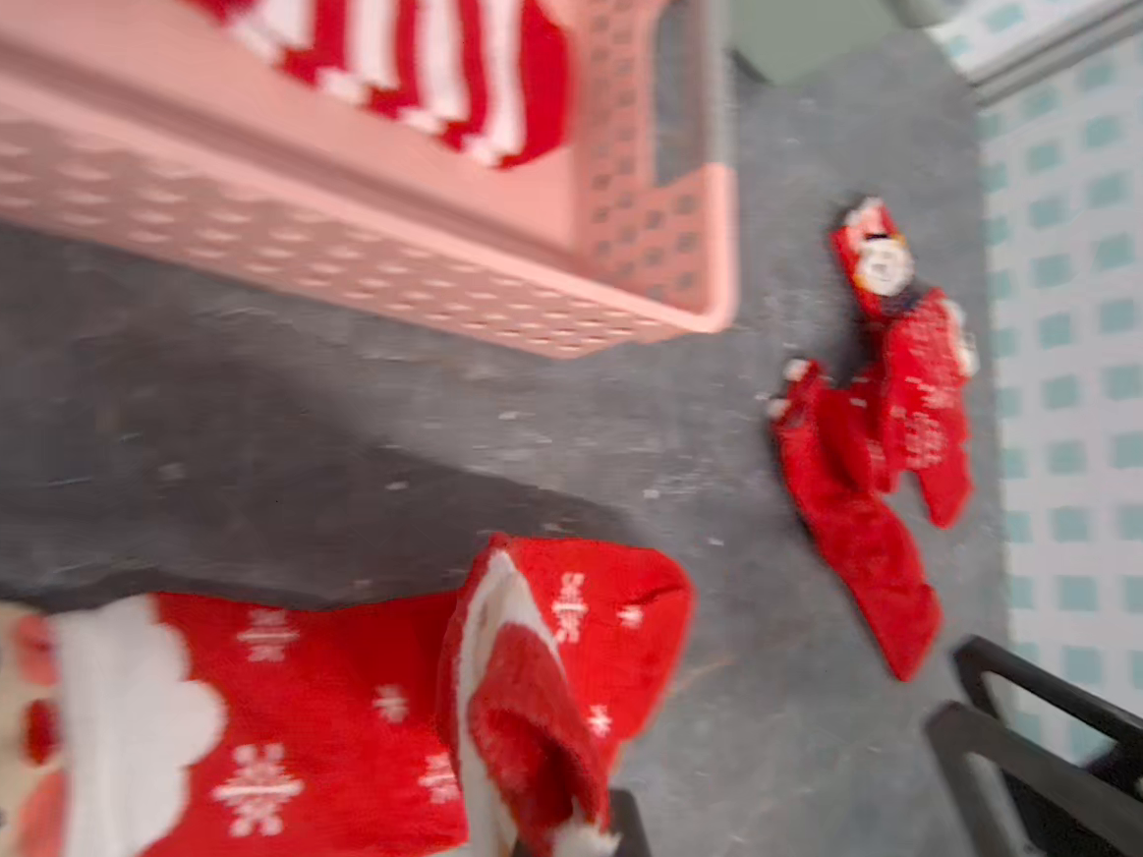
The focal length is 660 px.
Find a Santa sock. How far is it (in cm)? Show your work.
Location: (819, 425)
Opposite edges: (795, 365), (913, 675)
Size in the image = sqrt((913 - 795)**2 + (675 - 365)**2) = 332 px
Real size ~ 22.5 cm
Depth = focal length * real size / size in the image = 660 * 22.5 / 332 = 44.7 cm
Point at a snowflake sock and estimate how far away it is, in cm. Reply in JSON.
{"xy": [20, 765], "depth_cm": 16.0}
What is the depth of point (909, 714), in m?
0.466
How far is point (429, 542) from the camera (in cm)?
25.0
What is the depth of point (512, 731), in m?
0.090
